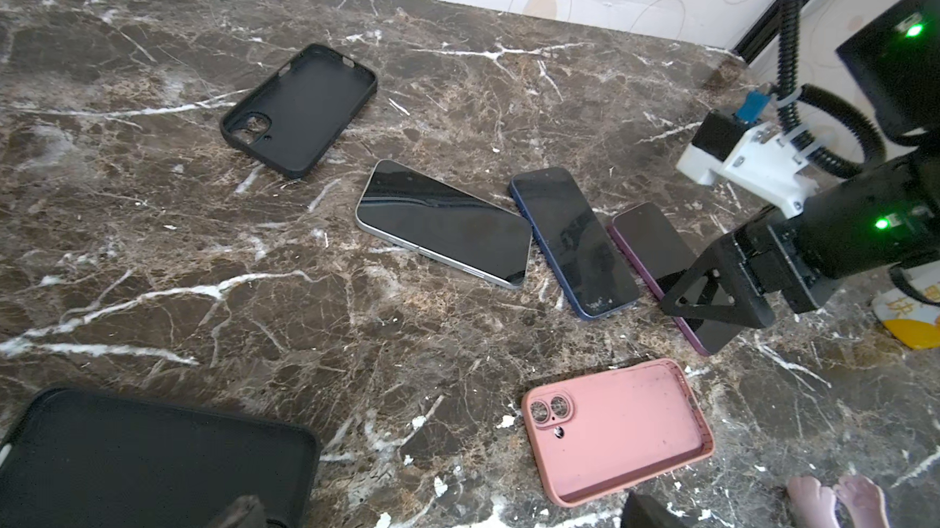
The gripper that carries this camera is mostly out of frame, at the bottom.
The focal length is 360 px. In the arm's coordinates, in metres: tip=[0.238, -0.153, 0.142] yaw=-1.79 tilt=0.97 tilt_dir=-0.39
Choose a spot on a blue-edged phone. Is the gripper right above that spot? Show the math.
Blue-edged phone: at (585, 259)
Going straight down, the gripper lands at: (382, 521)
Offset right in the picture ~ 0.164 m
Offset up in the picture ~ 0.191 m
Picture right, in the arm's axes = (cos(yaw), sin(yaw)) = (cos(-1.79), sin(-1.79)) = (-0.217, -0.976)
Picture up, in the arm's axes = (-sin(yaw), cos(yaw)) = (0.976, -0.217)
Move = offset right * picture right + offset up * picture up = 0.164 * (-0.217, -0.976) + 0.191 * (0.976, -0.217) = (0.151, -0.202) m
Goal = tip + move = (0.238, -0.153) + (0.151, -0.202) = (0.389, -0.355) m
Distance to move = sqrt(0.151**2 + (-0.202)**2) = 0.252 m
Lined up (within 0.02 m)? 0.252 >= 0.02, so no
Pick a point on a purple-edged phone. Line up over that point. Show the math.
Purple-edged phone: at (643, 232)
Going straight down, the gripper lands at: (382, 521)
Offset right in the picture ~ 0.234 m
Offset up in the picture ~ 0.231 m
Picture right, in the arm's axes = (cos(yaw), sin(yaw)) = (cos(-1.79), sin(-1.79)) = (-0.217, -0.976)
Picture up, in the arm's axes = (-sin(yaw), cos(yaw)) = (0.976, -0.217)
Move = offset right * picture right + offset up * picture up = 0.234 * (-0.217, -0.976) + 0.231 * (0.976, -0.217) = (0.175, -0.279) m
Goal = tip + move = (0.238, -0.153) + (0.175, -0.279) = (0.413, -0.432) m
Distance to move = sqrt(0.175**2 + (-0.279)**2) = 0.329 m
Lined up before moving (within 0.02 m)? 0.329 >= 0.02, so no
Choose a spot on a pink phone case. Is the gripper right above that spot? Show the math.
Pink phone case: at (617, 427)
Going straight down, the gripper lands at: (382, 521)
Offset right in the picture ~ 0.171 m
Offset up in the picture ~ 0.057 m
Picture right, in the arm's axes = (cos(yaw), sin(yaw)) = (cos(-1.79), sin(-1.79)) = (-0.217, -0.976)
Picture up, in the arm's axes = (-sin(yaw), cos(yaw)) = (0.976, -0.217)
Move = offset right * picture right + offset up * picture up = 0.171 * (-0.217, -0.976) + 0.057 * (0.976, -0.217) = (0.019, -0.179) m
Goal = tip + move = (0.238, -0.153) + (0.019, -0.179) = (0.257, -0.332) m
Distance to move = sqrt(0.019**2 + (-0.179)**2) = 0.180 m
Lined up (within 0.02 m)? 0.180 >= 0.02, so no
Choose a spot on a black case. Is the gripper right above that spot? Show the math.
Black case: at (317, 92)
Going straight down, the gripper lands at: (382, 521)
Offset right in the picture ~ -0.085 m
Offset up in the picture ~ 0.324 m
Picture right, in the arm's axes = (cos(yaw), sin(yaw)) = (cos(-1.79), sin(-1.79)) = (-0.217, -0.976)
Picture up, in the arm's axes = (-sin(yaw), cos(yaw)) = (0.976, -0.217)
Move = offset right * picture right + offset up * picture up = -0.085 * (-0.217, -0.976) + 0.324 * (0.976, -0.217) = (0.335, 0.013) m
Goal = tip + move = (0.238, -0.153) + (0.335, 0.013) = (0.573, -0.140) m
Distance to move = sqrt(0.335**2 + 0.013**2) = 0.335 m
Lined up (within 0.02 m)? 0.335 >= 0.02, so no
